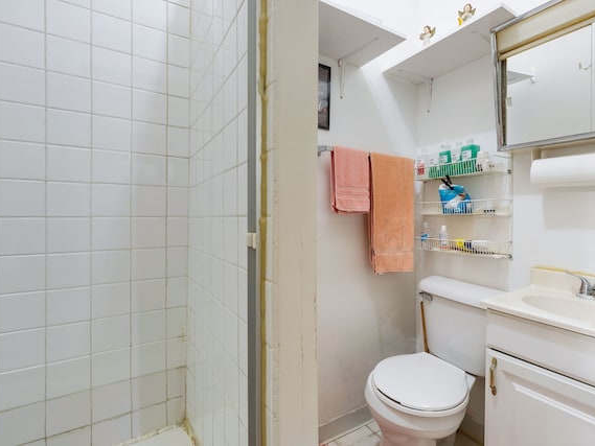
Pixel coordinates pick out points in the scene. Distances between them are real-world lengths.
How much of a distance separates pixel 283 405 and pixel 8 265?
98 cm

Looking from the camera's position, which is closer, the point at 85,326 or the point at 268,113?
the point at 268,113

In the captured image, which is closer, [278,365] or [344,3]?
[278,365]

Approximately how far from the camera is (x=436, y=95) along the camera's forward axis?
5.77ft

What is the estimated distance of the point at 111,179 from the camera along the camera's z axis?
1.08 m

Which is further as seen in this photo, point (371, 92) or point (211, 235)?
point (371, 92)

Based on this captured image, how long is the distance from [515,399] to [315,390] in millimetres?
950

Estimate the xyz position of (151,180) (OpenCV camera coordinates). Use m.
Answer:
(-0.55, -0.16, 1.15)

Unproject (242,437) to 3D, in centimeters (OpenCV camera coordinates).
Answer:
(-12, 47, 66)

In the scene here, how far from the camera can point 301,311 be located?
1.80 ft

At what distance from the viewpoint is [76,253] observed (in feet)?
3.38

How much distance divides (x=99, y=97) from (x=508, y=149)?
1.68 m

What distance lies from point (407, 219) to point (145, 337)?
134 cm

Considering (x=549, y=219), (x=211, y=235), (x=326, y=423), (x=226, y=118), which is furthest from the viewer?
(x=326, y=423)

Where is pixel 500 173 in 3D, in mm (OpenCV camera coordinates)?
(997, -241, 1447)

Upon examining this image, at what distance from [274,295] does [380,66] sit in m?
1.67

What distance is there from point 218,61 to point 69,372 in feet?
3.66

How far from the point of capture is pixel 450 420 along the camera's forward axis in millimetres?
1102

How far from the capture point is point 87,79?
1.04m

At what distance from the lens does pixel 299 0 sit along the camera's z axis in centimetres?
54

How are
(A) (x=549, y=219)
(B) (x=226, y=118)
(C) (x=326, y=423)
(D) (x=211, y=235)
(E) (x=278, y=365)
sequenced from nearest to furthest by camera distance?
(E) (x=278, y=365)
(B) (x=226, y=118)
(D) (x=211, y=235)
(A) (x=549, y=219)
(C) (x=326, y=423)

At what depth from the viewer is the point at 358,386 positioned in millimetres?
1664

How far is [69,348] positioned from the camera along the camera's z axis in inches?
40.4
